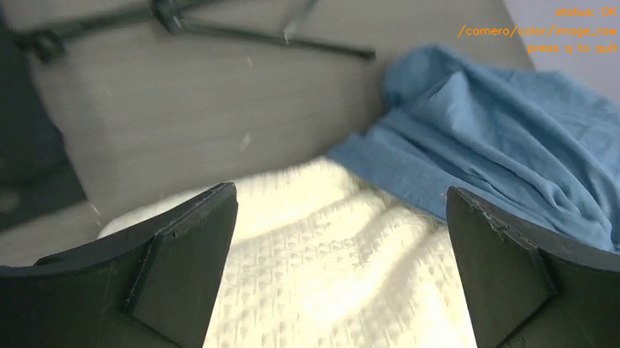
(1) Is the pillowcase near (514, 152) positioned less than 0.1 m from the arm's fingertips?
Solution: no
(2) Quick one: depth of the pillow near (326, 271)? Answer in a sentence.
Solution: I'd estimate 0.31 m.
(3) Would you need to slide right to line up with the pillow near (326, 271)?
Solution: no
